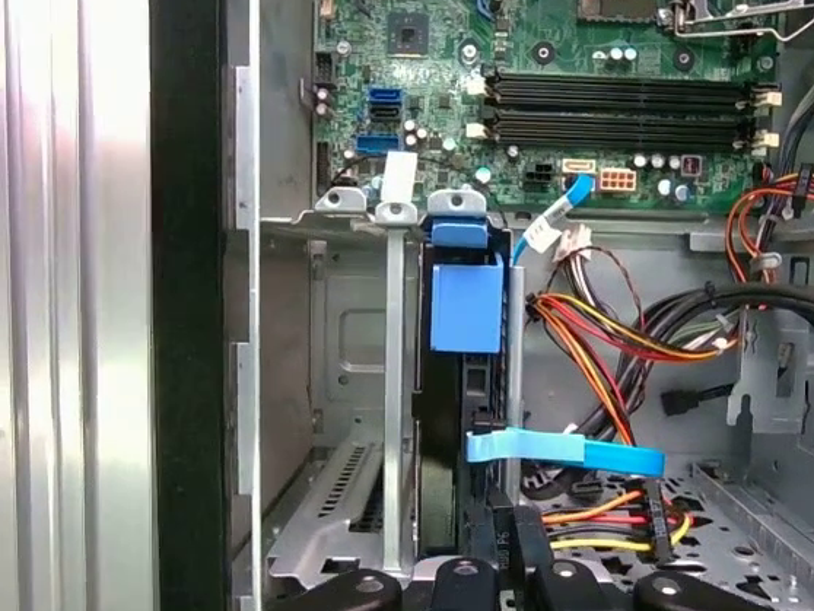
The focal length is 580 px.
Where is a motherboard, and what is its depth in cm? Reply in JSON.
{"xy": [530, 69], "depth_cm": 30.5}
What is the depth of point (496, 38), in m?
0.303
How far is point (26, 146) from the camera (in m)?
0.321
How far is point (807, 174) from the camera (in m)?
0.276
